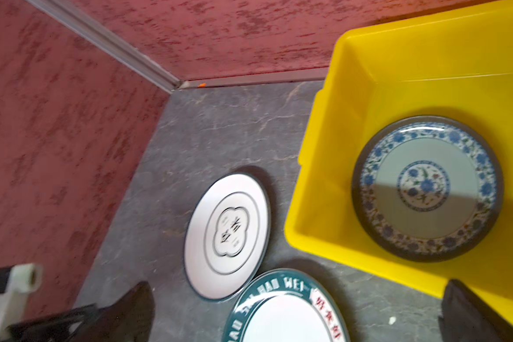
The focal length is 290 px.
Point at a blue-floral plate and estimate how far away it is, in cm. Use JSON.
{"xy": [427, 175], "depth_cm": 32.3}
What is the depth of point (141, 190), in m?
0.684
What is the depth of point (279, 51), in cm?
53.3
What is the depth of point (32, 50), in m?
0.612
